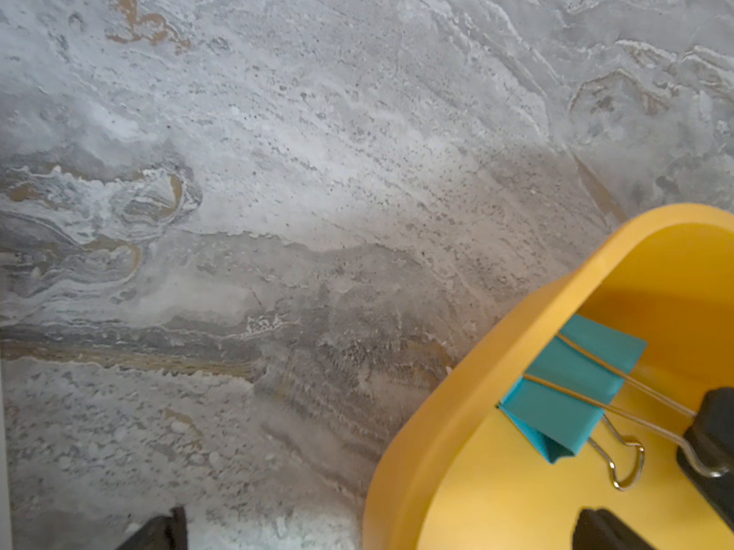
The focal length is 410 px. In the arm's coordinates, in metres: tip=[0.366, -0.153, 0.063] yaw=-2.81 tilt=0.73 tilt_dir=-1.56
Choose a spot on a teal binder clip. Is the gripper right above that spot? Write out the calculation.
Teal binder clip: at (574, 385)
Where the gripper would land: (383, 521)
Gap right in the image ~ 0.075 m
Gap up in the image ~ 0.028 m
Image right, in the arm's axes = (cos(yaw), sin(yaw)) = (cos(-2.81), sin(-2.81)) = (-0.946, -0.326)
Image up, in the arm's axes = (-sin(yaw), cos(yaw)) = (0.326, -0.946)
Move = gap right * image right + gap up * image up = 0.075 * (-0.946, -0.326) + 0.028 * (0.326, -0.946) = (-0.062, -0.051) m
Target = tip + move = (0.366, -0.153) + (-0.062, -0.051) = (0.304, -0.204) m
Length of the move = sqrt((-0.062)**2 + (-0.051)**2) = 0.080 m
Lined up (within 0.02 m)? 0.080 >= 0.02, so no
